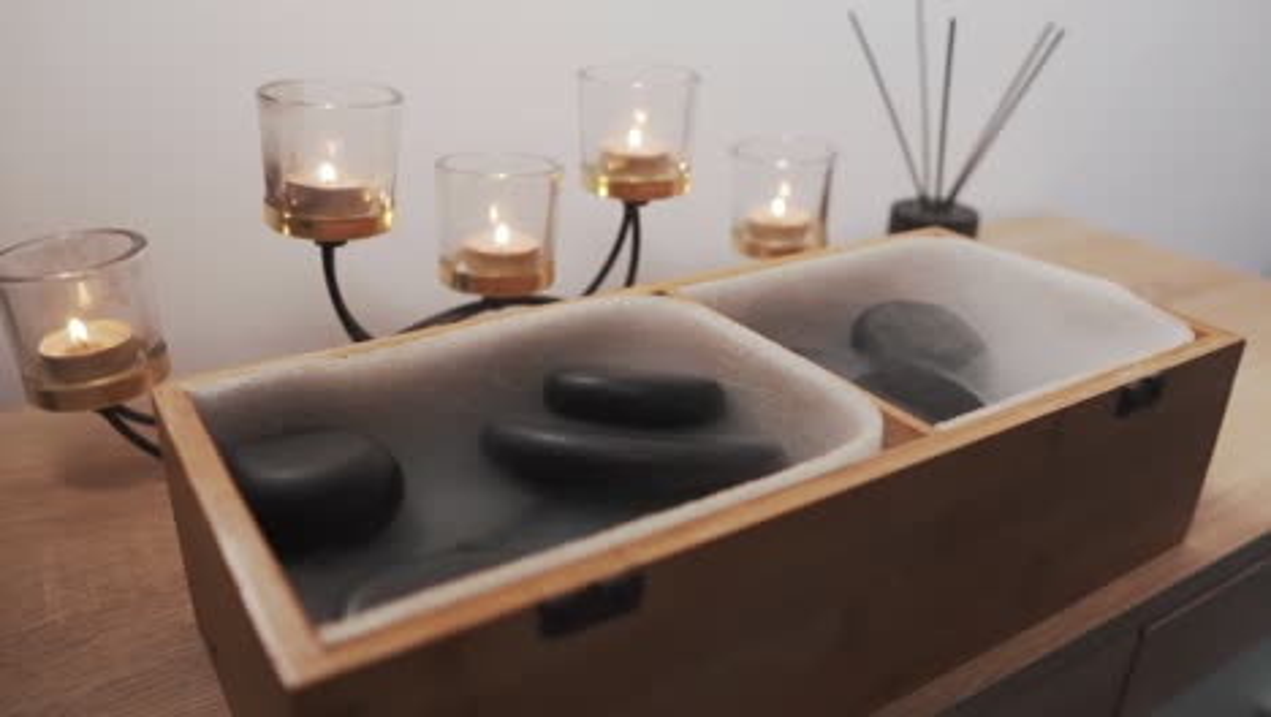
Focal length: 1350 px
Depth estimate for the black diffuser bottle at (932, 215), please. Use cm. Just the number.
75.1
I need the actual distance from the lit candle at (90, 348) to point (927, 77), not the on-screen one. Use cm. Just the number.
53.3
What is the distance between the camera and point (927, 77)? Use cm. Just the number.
83.4
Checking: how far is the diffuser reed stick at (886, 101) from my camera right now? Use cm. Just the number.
81.2
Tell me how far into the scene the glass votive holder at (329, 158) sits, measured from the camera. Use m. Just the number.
0.542
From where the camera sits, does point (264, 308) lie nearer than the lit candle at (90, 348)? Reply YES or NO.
NO
